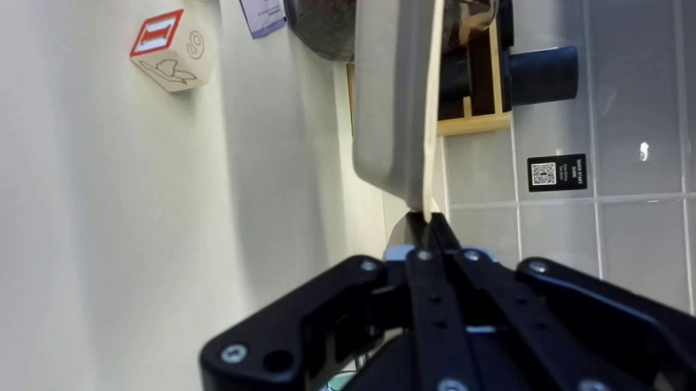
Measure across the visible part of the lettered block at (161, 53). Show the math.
Real size ≈ 4.5 cm
Edges: (131, 61), (211, 42)
Size in the image = √((211 - 131)² + (61 - 42)²) = 82 px
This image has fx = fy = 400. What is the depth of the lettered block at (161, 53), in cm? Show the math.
Depth = focal length × real size / size in the image = 400 × 4.5 / 82 = 22.0 cm
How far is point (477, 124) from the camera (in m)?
0.500
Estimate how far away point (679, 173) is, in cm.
55.8
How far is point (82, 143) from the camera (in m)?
0.184
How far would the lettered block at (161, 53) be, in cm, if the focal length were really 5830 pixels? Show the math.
Depth = focal length × real size / size in the image = 5830 × 4.5 / 82 = 319.9 cm
